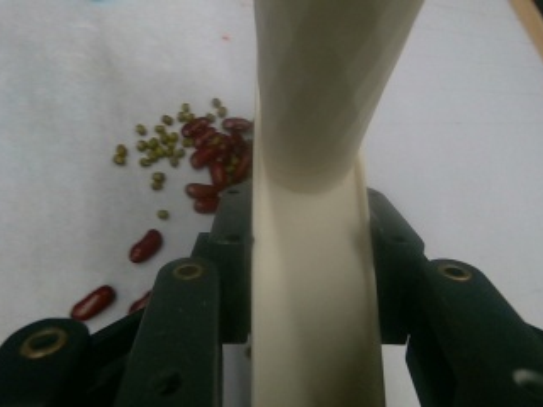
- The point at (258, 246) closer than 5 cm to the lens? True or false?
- false
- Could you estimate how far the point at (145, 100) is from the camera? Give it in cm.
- 17.7 cm
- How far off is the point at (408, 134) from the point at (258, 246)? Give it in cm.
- 18.3 cm
